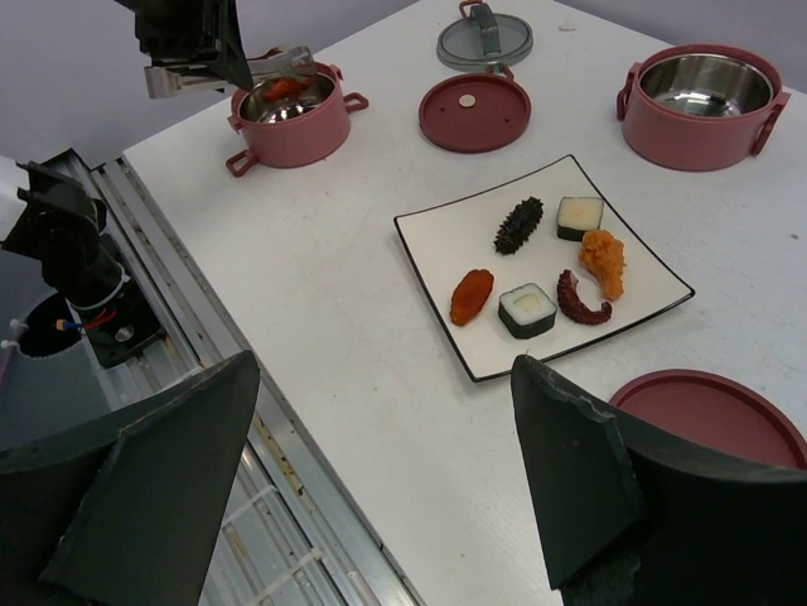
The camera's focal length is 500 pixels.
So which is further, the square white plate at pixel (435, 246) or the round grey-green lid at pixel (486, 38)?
The round grey-green lid is farther.
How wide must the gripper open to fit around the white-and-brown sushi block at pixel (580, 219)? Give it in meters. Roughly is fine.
Best guess: 0.04m.
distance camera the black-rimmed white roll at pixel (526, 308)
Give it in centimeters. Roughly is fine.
I'd say 43cm.
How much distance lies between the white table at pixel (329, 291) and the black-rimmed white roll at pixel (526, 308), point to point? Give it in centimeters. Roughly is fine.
My estimate is 21cm.
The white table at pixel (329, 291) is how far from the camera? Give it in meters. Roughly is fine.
The camera is 0.52m from the white table at pixel (329, 291).
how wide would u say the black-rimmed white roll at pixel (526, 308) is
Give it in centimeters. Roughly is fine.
Around 5cm, I'd say.
